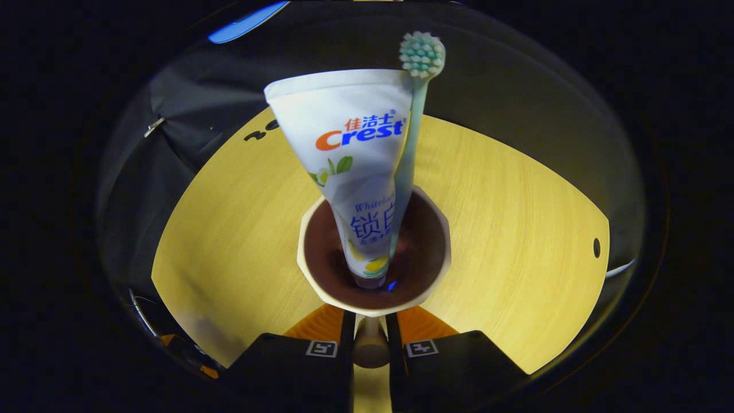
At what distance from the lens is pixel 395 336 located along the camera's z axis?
7.6 centimetres

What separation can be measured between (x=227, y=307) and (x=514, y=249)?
447 millimetres

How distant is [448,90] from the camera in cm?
23.0

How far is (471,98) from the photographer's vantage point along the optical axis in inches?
8.66

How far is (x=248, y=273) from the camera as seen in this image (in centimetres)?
21.7

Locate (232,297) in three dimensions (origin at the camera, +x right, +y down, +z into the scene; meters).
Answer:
(-0.210, 0.151, 0.199)

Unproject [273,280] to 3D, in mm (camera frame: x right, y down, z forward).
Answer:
(-127, 106, 211)

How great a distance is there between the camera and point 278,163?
306mm

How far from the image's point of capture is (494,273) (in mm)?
190

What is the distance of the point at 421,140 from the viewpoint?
0.300 metres

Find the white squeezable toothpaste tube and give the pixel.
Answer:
(350, 166)

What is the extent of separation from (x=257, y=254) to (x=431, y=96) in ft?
1.386

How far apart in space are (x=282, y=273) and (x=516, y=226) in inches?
13.63

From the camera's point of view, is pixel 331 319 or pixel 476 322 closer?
pixel 331 319

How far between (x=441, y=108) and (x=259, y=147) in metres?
0.394

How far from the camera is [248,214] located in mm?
262

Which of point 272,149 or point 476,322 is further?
point 272,149

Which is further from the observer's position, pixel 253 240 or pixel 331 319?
pixel 253 240
